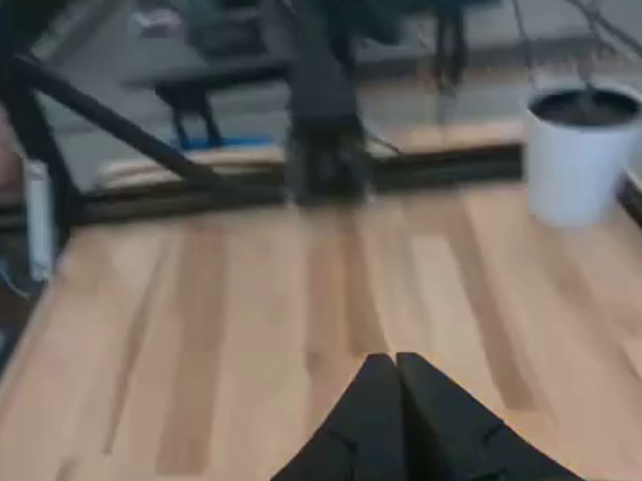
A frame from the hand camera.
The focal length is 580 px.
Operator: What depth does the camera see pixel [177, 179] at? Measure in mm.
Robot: It's about 862 mm away.
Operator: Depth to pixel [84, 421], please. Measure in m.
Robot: The camera is 0.542 m from pixel [84, 421].
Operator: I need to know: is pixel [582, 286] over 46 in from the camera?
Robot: No
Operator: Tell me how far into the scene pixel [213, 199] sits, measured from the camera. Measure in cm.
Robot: About 81.5 cm from the camera.
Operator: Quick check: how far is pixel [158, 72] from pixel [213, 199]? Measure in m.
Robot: Around 0.421 m.
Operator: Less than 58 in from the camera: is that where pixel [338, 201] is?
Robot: Yes
